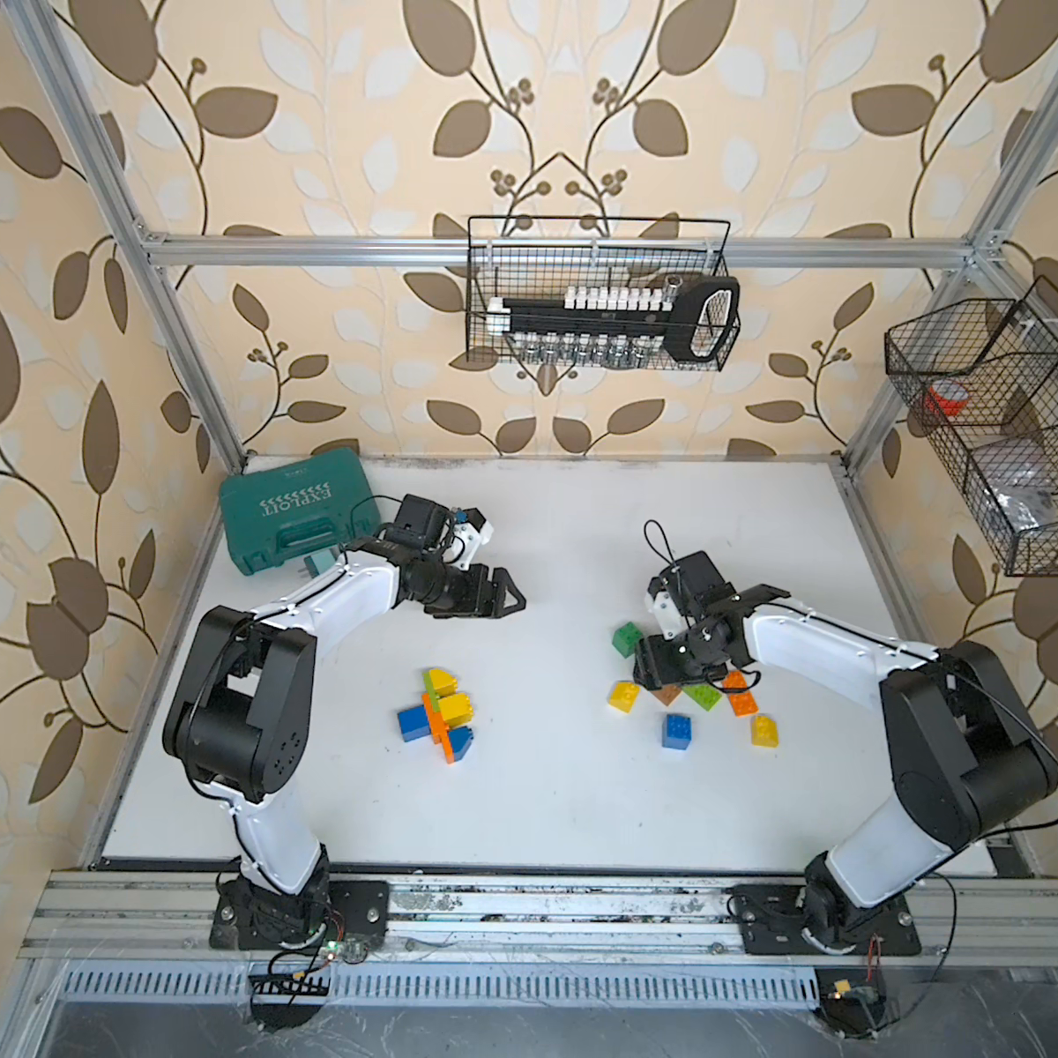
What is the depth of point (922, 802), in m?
0.49
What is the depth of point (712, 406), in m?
1.17
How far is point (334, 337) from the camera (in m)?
1.06
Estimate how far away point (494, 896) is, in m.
0.78
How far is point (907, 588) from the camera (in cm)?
110.7
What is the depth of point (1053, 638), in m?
0.83
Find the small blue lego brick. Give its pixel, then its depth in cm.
(414, 723), 88.4 cm
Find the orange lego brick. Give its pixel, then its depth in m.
(441, 730), 0.872 m
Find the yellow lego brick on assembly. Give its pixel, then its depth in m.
(457, 709), 0.896 m
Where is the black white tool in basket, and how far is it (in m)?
(598, 324), 0.861 m
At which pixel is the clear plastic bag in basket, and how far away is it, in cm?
(1024, 482), 75.3 cm
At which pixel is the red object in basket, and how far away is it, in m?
(944, 398), 0.895 m
